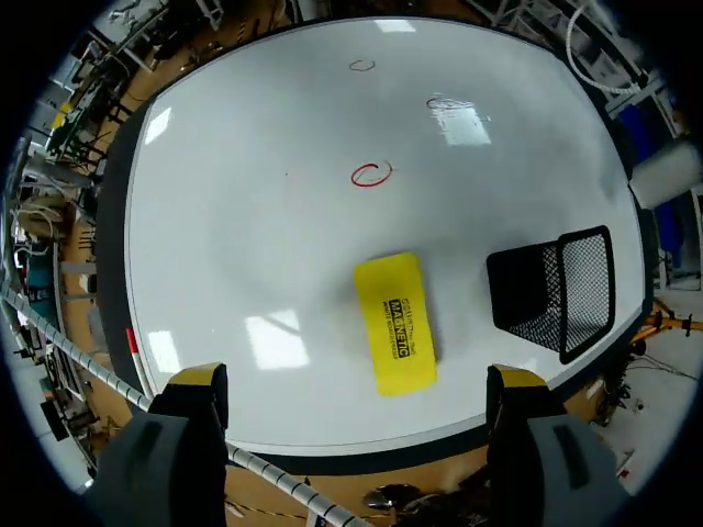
* **depth at point [546, 239] (cm):** 18.7
* **real distance the red circle seen at [370, 176] to the eraser seen at [395, 323] (cm):** 12.8
* **estimated depth of point [294, 110] (cm):** 20.2
* **measured depth of the red circle seen at [370, 176] (cm):** 19.6
